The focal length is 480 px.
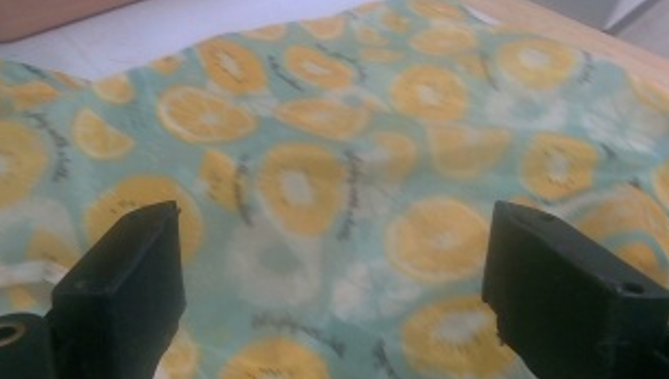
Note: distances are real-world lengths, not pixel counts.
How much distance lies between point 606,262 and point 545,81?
0.258m

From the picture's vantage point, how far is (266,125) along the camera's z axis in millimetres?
235

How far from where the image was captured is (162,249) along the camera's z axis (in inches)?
3.35

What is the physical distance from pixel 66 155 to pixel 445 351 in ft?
0.598

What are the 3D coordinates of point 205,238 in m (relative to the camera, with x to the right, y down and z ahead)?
(-0.056, 0.021, 0.202)

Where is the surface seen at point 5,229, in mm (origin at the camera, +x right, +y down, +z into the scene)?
(-135, 16, 182)

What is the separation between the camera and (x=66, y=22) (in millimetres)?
371

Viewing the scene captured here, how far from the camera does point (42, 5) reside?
1.144 feet

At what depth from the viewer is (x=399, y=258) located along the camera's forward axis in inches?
8.84

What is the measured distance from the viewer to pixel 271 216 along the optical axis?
213mm

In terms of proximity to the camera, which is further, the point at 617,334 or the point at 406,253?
the point at 406,253

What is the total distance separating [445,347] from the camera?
0.195 m

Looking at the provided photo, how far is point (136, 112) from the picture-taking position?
8.55 inches

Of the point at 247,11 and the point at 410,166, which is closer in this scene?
the point at 410,166

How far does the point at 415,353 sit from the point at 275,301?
65 millimetres

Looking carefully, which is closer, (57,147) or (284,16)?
(57,147)

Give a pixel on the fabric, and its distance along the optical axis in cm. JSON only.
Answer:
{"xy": [321, 197], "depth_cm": 22.6}

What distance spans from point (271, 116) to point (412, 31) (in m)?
0.161
